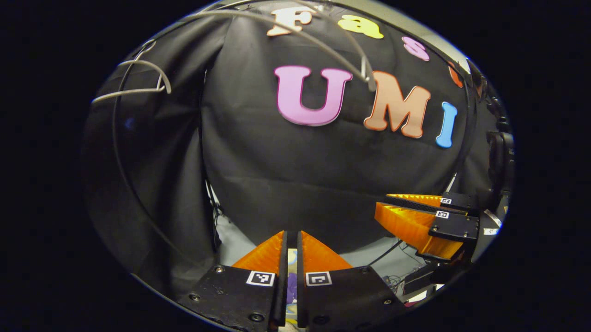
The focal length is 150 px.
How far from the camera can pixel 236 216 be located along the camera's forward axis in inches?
29.66

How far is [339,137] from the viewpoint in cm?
52.7

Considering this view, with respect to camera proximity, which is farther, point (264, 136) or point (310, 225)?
point (310, 225)

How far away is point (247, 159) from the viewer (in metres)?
0.599

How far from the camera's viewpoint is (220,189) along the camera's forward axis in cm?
68.3

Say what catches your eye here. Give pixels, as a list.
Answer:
- black cable (127, 184)

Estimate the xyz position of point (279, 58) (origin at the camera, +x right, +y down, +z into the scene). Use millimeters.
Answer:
(-65, -487, 430)

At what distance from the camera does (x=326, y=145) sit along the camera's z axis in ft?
1.788

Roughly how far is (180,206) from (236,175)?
30.8 cm

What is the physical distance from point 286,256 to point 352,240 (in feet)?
2.809

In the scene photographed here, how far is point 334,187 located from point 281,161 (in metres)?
0.257

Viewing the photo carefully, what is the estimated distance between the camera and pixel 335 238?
0.736 metres

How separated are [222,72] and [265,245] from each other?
0.719 metres

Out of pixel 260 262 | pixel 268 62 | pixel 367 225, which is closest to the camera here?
pixel 260 262

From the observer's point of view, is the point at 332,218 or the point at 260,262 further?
the point at 332,218

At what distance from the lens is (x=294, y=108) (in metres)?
0.513

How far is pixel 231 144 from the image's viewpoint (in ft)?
1.932

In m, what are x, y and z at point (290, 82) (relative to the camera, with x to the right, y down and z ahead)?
(-0.020, -0.361, 0.471)
